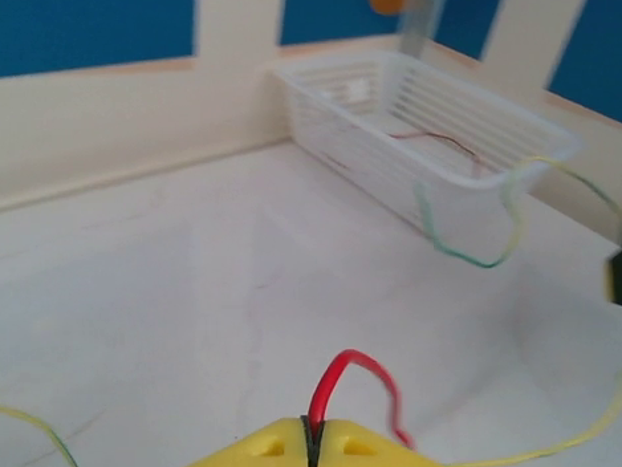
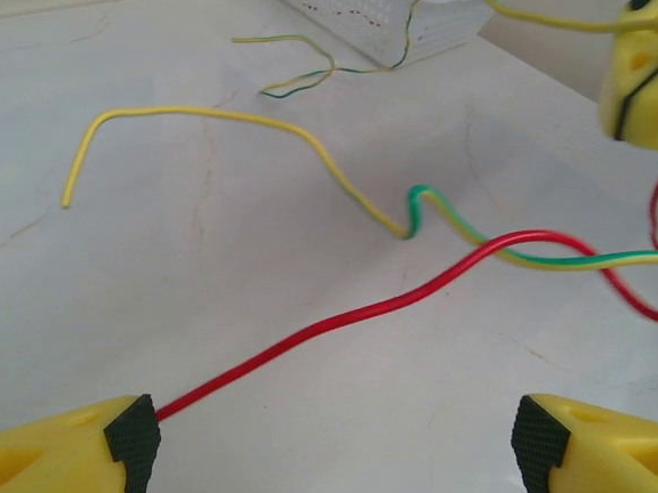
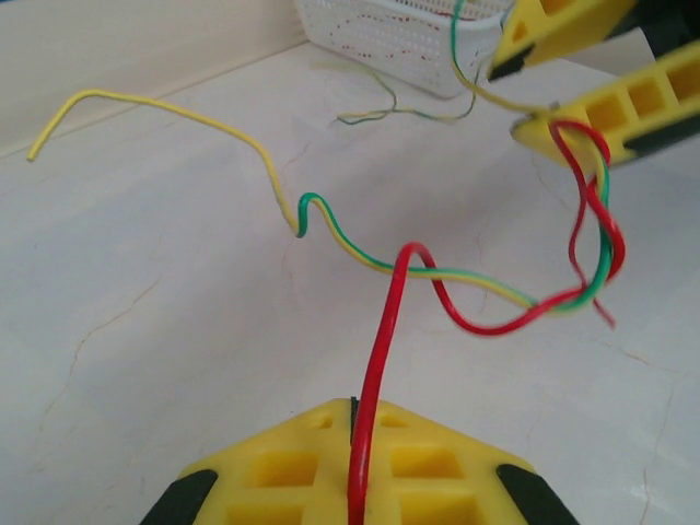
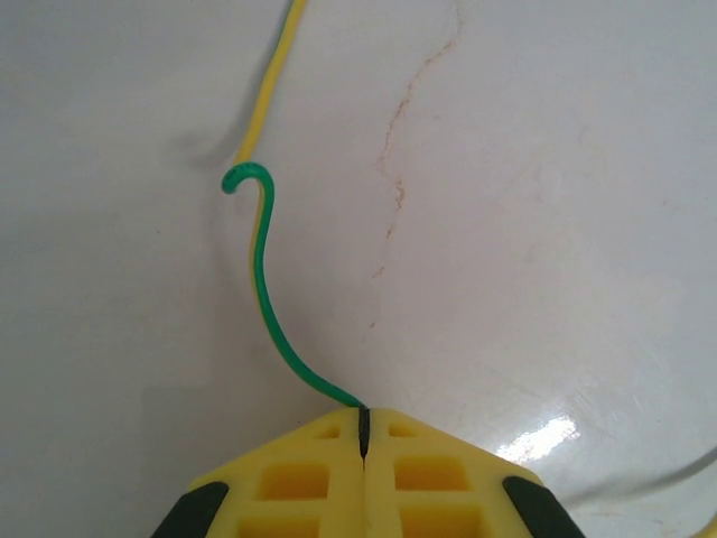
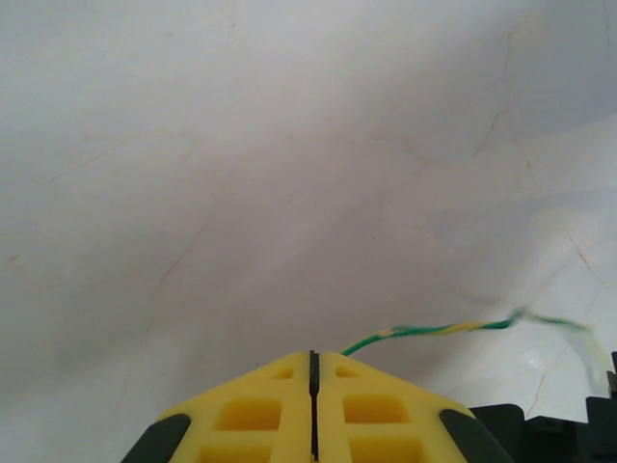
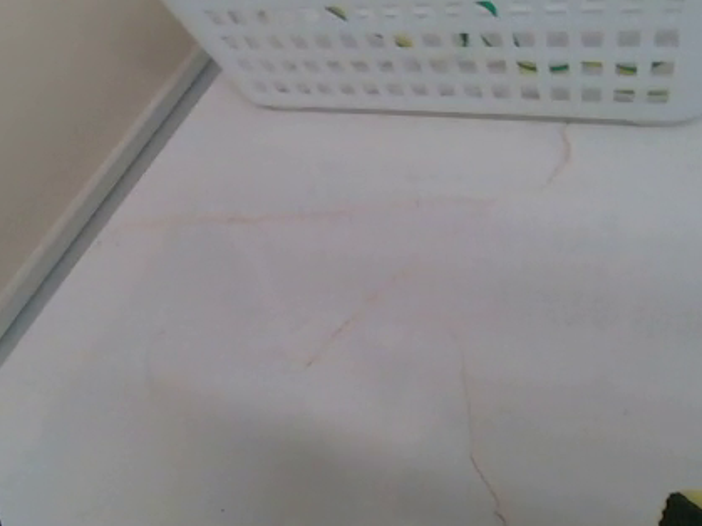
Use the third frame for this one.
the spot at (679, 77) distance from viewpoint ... 13.1 cm
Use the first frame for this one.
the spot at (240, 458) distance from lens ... 7.5 cm
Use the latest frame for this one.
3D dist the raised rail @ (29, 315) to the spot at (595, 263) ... 21.4 cm
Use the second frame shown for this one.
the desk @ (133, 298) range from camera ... 28.4 cm
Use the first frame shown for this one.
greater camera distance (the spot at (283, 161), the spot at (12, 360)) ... The spot at (283, 161)
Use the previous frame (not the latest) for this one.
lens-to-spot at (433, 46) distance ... 19.6 cm
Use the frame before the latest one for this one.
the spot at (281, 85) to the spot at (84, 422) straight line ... 14.4 cm
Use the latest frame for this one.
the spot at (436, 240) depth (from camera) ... 23.5 cm
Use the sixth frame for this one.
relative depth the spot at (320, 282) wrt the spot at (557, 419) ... 5.2 cm
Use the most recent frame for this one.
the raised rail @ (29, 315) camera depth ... 26.0 cm
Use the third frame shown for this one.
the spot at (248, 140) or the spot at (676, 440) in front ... The spot at (676, 440)
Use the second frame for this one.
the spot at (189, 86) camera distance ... 44.4 cm
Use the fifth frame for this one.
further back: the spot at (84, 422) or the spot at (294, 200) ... The spot at (294, 200)
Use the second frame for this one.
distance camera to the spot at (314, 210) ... 36.7 cm
